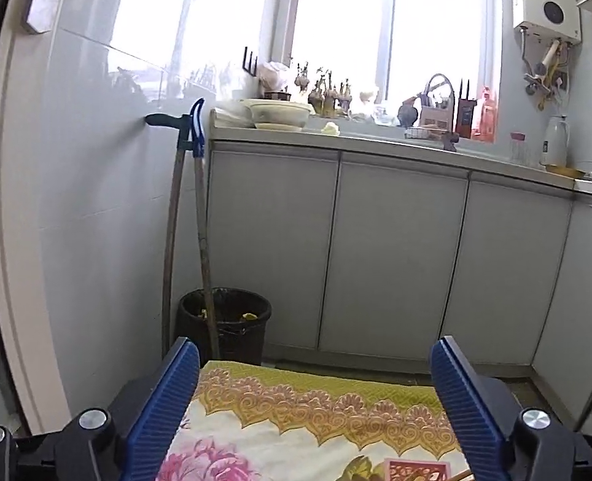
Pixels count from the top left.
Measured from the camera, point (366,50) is 166 centimetres away.
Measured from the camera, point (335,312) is 121 centimetres away.
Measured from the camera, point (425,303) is 116 centimetres away.
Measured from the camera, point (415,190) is 109 centimetres away.
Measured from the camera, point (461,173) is 106 centimetres away.
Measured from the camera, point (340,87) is 164 centimetres away.
